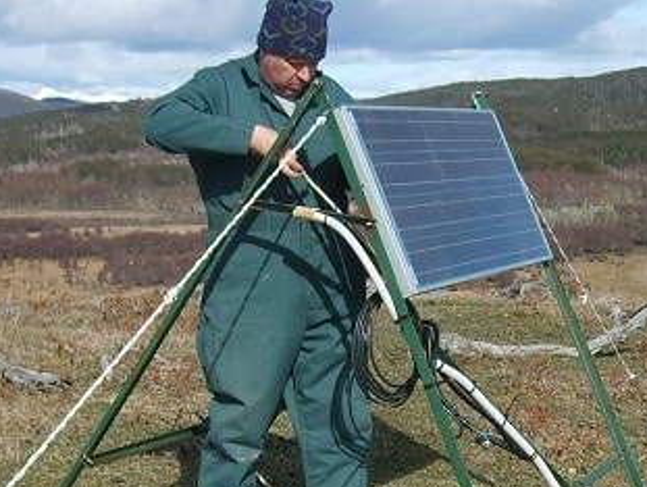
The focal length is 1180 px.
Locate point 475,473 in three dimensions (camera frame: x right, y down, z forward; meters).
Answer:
(0.92, 1.39, 7.07)

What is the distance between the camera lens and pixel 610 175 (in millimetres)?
42817

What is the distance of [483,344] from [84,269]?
15.6m

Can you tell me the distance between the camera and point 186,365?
30.6 ft

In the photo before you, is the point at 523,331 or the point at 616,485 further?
the point at 523,331

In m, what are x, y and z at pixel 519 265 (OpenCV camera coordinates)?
(0.86, 0.10, 5.15)

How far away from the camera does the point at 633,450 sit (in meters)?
7.74

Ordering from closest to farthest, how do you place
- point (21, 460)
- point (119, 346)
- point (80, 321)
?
point (21, 460) → point (119, 346) → point (80, 321)

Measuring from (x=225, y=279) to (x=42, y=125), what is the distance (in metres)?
72.7

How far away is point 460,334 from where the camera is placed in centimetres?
1111

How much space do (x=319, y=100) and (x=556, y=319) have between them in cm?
863

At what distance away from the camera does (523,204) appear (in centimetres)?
551

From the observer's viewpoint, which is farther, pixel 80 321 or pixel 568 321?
pixel 80 321

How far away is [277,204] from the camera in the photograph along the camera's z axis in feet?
15.4

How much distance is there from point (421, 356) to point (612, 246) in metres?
22.4

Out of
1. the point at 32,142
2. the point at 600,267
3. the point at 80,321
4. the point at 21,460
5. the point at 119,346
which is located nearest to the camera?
the point at 21,460

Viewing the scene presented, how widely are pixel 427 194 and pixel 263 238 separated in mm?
701

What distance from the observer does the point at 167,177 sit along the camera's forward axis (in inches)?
1871

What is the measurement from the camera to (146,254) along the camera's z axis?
26.2 metres

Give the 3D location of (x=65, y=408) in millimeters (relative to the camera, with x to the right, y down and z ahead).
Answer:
(-1749, 1126, 8093)

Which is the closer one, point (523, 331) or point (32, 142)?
point (523, 331)

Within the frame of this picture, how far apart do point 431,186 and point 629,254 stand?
2168cm

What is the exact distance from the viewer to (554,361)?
10.3 metres
